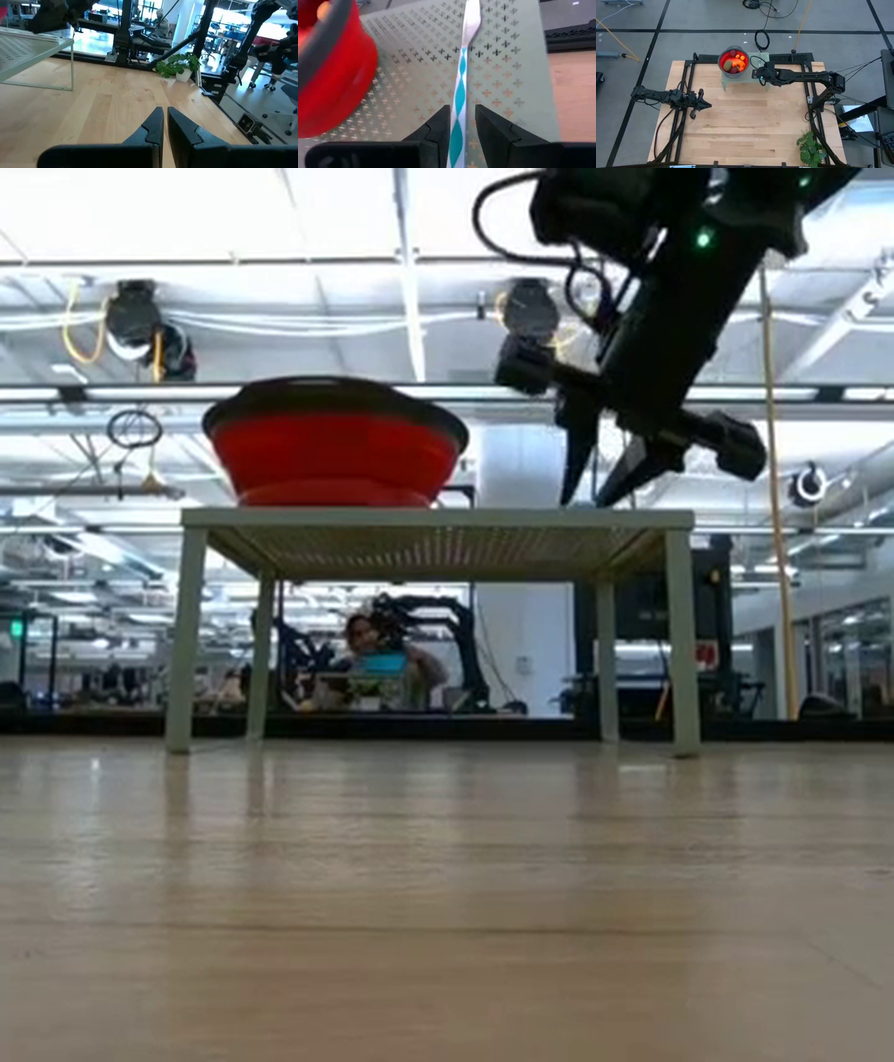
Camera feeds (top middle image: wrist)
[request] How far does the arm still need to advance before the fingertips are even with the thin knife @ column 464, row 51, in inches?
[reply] About 2.2 inches.
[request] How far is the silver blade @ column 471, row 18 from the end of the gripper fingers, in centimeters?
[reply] That's about 10.7 centimeters.
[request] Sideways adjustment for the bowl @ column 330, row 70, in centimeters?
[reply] My estimate is 9.6 centimeters left.
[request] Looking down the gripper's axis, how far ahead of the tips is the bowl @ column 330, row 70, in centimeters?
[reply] Approximately 0.8 centimeters.
